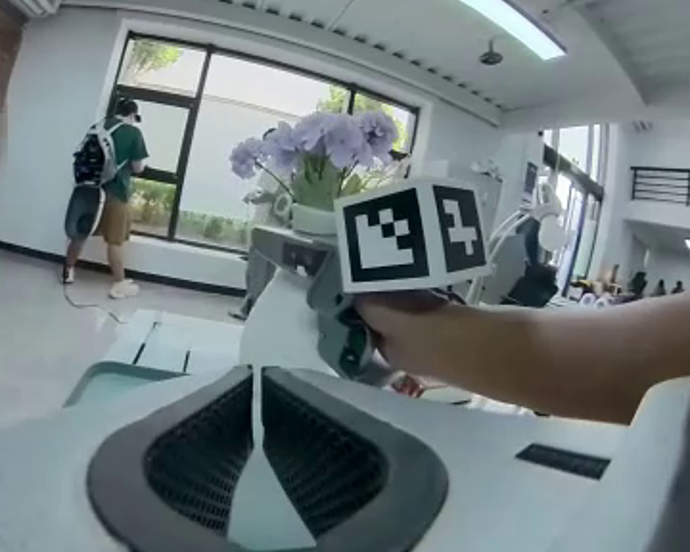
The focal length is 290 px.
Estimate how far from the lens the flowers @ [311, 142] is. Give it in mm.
The camera is 242 mm from the flowers @ [311, 142].
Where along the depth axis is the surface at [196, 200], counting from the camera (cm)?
Maybe 261.0 cm.
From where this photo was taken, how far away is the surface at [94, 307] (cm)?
Depth: 164.4 cm.
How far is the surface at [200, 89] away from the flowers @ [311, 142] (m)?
Roughly 3.017 m.
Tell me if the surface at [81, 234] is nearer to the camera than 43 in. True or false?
False
